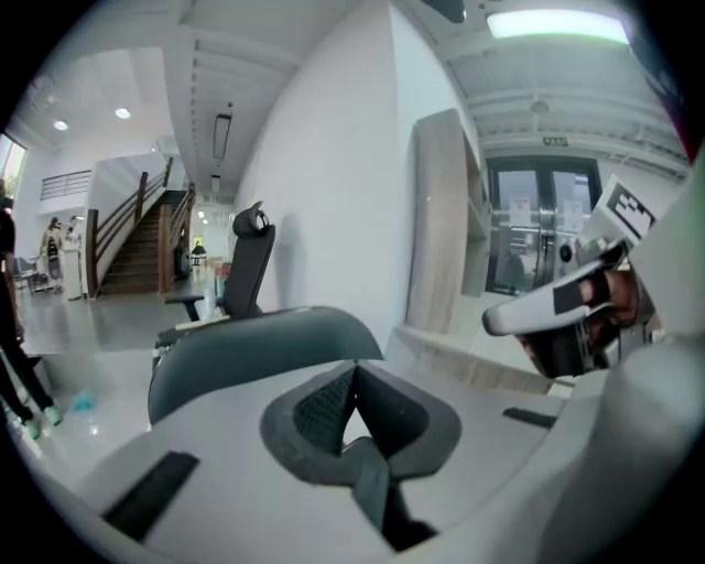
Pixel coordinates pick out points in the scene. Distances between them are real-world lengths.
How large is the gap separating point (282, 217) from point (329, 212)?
1.624 feet

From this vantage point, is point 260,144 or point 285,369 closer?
point 285,369

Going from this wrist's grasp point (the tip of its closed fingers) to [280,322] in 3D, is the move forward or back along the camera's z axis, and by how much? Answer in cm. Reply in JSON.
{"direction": "forward", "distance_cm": 14.3}

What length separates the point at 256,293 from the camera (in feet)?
2.09

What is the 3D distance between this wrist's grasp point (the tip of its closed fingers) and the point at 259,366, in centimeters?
19.3

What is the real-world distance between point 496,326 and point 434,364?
0.37m

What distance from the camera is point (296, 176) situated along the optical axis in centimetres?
74.7

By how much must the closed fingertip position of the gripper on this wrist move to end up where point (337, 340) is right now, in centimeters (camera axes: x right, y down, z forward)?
(-4.2, 5.9, 19.4)

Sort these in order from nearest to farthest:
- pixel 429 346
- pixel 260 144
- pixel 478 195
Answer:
pixel 429 346
pixel 478 195
pixel 260 144

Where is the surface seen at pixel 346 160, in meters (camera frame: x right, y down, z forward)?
(-0.029, -0.398, 0.474)

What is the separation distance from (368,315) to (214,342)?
358 millimetres

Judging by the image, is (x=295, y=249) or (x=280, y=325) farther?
(x=295, y=249)

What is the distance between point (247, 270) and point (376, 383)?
0.82 metres

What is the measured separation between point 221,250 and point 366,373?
16.871ft

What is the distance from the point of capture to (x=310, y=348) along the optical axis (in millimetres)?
269

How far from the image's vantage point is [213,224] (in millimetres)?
3458

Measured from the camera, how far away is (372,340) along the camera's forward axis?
354 millimetres

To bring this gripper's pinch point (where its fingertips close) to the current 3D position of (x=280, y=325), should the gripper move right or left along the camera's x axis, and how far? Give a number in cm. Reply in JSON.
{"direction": "left", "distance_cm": 12.9}

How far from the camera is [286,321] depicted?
0.856 ft

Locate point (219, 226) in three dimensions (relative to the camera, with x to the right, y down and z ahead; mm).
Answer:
(-3594, -1467, 3575)

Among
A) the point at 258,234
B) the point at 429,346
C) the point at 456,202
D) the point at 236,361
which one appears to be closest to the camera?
the point at 236,361

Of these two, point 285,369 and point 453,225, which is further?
point 453,225

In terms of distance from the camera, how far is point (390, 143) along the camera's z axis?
34.9cm

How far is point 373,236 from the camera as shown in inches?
16.68

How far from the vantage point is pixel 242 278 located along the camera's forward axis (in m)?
0.72

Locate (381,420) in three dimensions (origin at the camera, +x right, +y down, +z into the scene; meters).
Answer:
(0.014, 0.076, 0.075)

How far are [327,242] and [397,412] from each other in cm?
55.3
